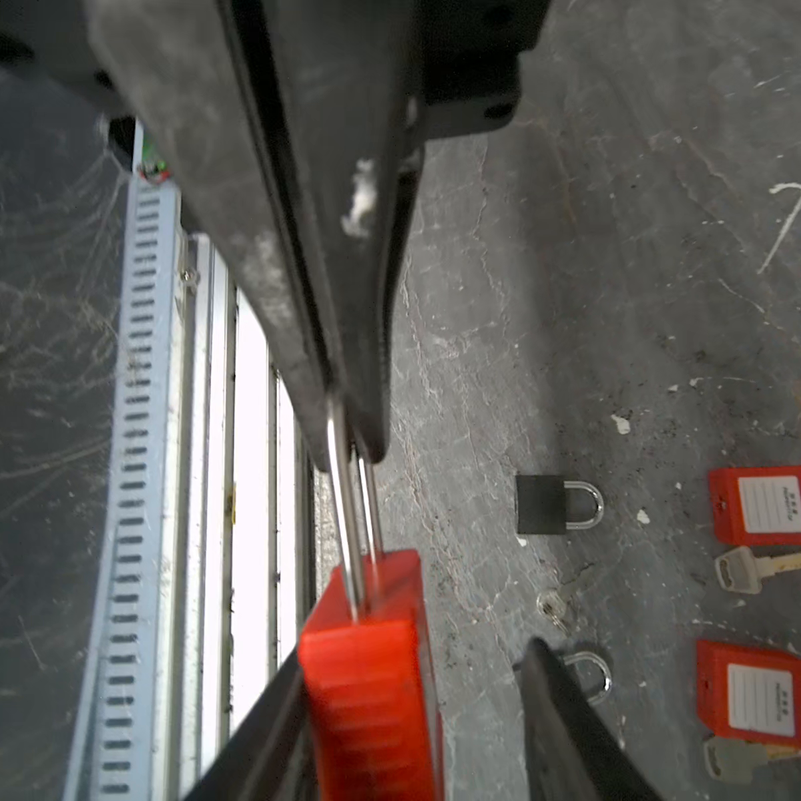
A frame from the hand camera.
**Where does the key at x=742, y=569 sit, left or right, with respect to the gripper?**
Right

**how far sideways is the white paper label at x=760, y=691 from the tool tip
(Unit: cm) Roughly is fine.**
17 cm to the right

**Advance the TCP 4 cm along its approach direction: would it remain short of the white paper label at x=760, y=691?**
Yes

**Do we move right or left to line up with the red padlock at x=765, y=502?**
Right

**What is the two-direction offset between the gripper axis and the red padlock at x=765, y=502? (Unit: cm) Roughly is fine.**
19 cm to the right, 7 cm down

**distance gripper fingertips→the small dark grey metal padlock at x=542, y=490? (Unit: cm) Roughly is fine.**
18 cm

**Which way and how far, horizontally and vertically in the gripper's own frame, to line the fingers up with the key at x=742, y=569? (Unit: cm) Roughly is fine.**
18 cm to the right, 11 cm down

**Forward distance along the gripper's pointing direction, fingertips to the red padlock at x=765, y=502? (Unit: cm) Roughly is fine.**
13 cm

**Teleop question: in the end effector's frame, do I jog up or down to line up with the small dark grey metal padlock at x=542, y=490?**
Down

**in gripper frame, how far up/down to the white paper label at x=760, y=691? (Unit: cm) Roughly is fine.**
14 cm down

